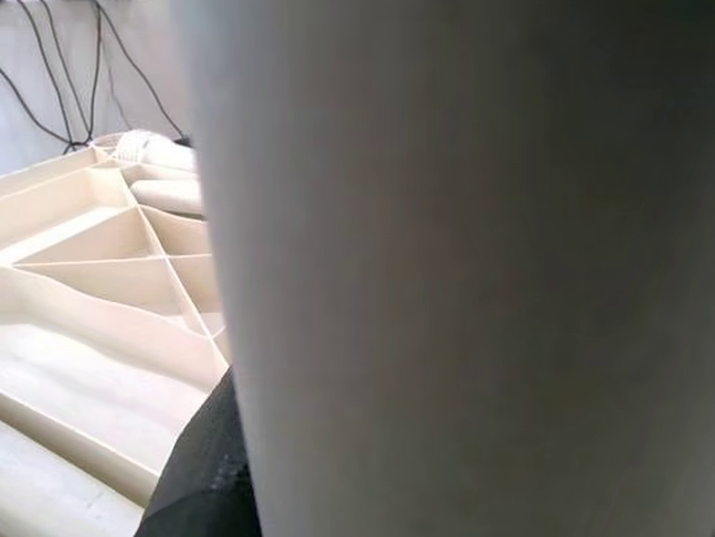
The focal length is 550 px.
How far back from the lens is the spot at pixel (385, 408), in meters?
0.052 meters
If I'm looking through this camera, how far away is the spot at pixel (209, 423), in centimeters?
7.0 centimeters
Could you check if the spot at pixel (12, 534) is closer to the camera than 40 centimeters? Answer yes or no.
Yes
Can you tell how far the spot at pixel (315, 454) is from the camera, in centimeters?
5.7 centimeters
